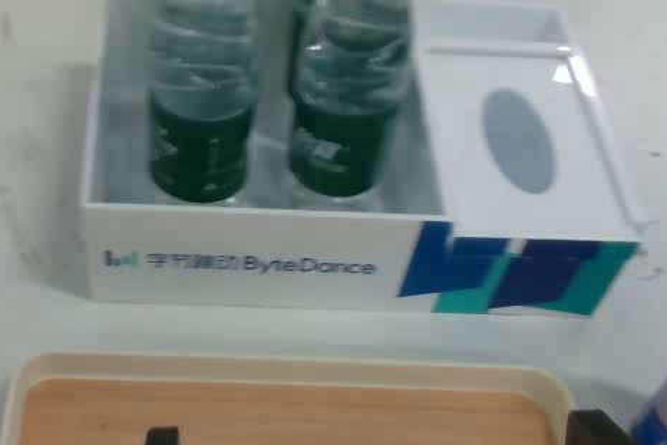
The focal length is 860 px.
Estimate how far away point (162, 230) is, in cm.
45.6
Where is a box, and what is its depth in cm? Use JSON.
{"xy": [512, 216], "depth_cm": 47.3}
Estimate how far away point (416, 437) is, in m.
0.46
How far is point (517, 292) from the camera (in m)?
0.50
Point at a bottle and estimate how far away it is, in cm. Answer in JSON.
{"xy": [202, 99], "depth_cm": 45.2}
